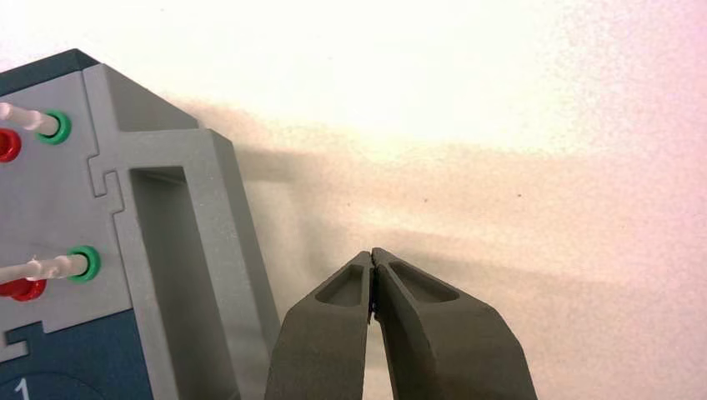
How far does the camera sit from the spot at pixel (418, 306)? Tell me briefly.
I'd estimate 86 mm.
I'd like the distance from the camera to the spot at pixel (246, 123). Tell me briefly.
The camera is 229 mm from the spot at pixel (246, 123).
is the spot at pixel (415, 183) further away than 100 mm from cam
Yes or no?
yes
